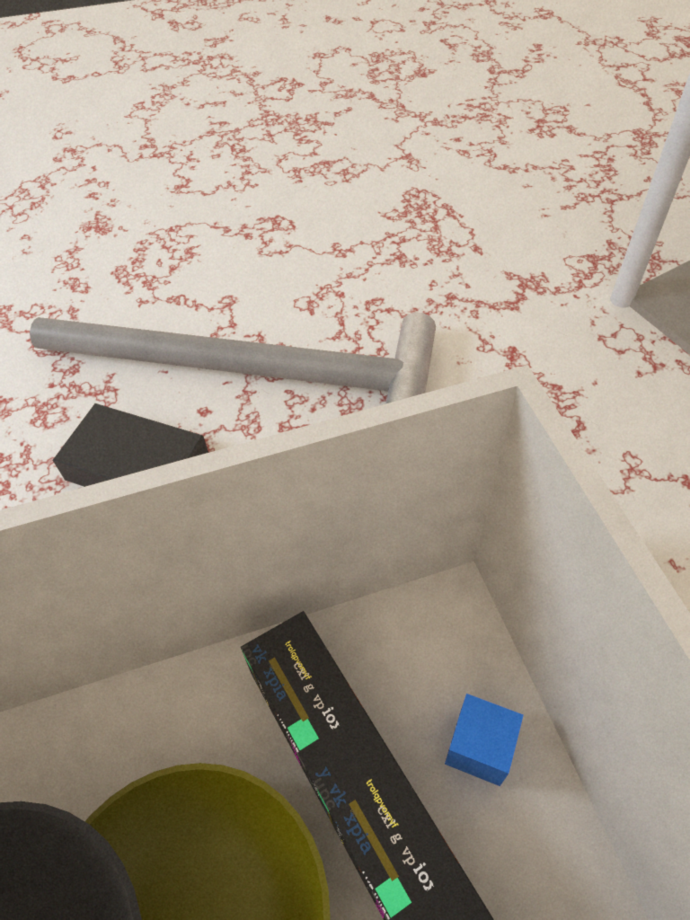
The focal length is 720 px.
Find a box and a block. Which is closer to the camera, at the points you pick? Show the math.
Box: pixel (122, 446), depth: about 48.7 cm
Block: pixel (484, 739), depth: about 36.3 cm
Depths: 36.3 < 48.7
Answer: block
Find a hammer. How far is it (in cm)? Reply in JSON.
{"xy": [253, 356], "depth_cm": 53.6}
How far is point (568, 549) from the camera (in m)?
0.315
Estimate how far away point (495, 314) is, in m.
0.587
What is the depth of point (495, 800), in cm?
37.5
